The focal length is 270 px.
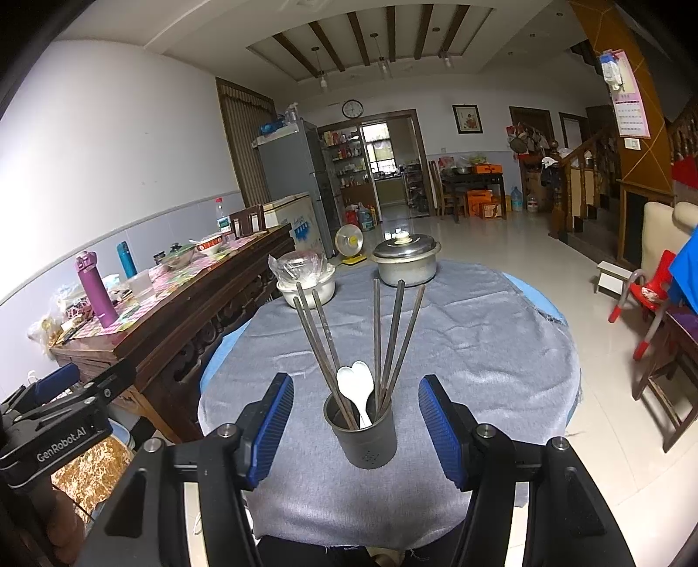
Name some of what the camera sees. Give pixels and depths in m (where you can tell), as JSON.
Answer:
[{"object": "plastic-covered lid", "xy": [306, 284]}, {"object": "lidded metal pot", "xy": [407, 262], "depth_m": 0.707}, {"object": "dark metal utensil holder", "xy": [364, 432], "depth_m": 0.262}, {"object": "grey cloth", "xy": [458, 349], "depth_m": 0.479}]

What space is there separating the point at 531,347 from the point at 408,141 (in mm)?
4871

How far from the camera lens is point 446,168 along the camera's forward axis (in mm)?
3779

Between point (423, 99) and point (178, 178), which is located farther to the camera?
point (423, 99)

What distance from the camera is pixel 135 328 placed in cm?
40.7

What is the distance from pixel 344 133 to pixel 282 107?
48.43 inches

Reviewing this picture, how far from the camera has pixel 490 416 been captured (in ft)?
1.079

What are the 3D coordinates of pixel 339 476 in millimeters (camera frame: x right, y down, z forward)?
(-19, 225, 306)

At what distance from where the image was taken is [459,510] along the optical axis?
22.9 cm

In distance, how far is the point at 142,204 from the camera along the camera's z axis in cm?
124.0

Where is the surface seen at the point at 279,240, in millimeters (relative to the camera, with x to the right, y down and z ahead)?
(-316, -286, 1095)

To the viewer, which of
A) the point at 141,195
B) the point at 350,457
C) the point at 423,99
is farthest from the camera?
the point at 423,99

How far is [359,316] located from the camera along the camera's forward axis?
2.204 feet

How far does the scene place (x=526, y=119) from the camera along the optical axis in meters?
3.231

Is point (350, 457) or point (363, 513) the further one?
point (350, 457)

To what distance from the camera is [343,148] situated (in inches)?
166.38

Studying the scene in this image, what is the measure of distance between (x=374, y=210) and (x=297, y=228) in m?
2.705

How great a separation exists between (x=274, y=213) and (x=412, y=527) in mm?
1962
